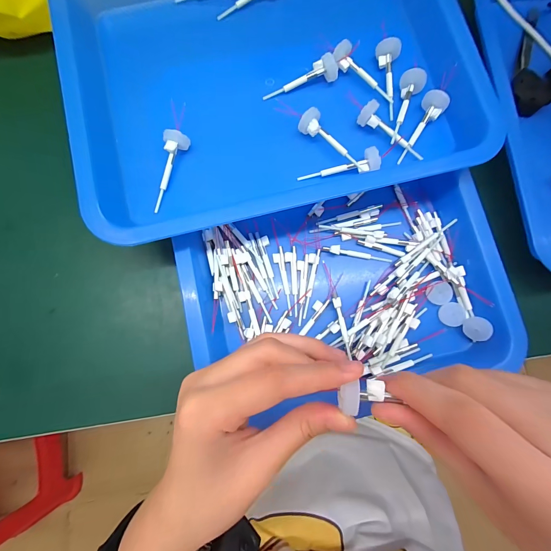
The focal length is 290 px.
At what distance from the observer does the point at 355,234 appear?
26.9cm

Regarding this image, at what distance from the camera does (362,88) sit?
26.0cm

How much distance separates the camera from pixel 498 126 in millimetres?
223

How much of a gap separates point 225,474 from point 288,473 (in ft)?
0.931

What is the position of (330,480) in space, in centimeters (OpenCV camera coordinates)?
(6.8, 25.6, 36.6)

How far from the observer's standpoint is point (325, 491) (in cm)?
35.5

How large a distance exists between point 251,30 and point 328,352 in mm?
296

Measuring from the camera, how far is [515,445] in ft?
0.365

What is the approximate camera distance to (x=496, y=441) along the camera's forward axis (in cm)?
11.3

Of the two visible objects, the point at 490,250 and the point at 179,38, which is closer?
the point at 490,250

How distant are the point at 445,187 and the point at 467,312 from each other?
0.113m

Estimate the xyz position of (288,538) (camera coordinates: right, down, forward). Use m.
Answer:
(0.015, 0.289, 0.322)

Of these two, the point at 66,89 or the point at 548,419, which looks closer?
the point at 548,419

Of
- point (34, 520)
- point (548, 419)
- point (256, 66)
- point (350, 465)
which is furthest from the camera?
point (34, 520)

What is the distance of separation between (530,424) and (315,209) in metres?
0.209

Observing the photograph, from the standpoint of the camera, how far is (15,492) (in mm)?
908

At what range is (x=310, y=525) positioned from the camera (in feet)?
1.081

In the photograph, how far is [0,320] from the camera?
47.8 centimetres

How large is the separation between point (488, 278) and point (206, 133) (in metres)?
0.270

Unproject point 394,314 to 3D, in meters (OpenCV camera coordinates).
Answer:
(0.104, 0.034, 0.257)

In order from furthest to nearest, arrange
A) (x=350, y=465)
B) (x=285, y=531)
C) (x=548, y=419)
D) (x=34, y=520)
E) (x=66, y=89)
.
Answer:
(x=34, y=520), (x=350, y=465), (x=285, y=531), (x=66, y=89), (x=548, y=419)

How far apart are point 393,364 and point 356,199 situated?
15.2 centimetres
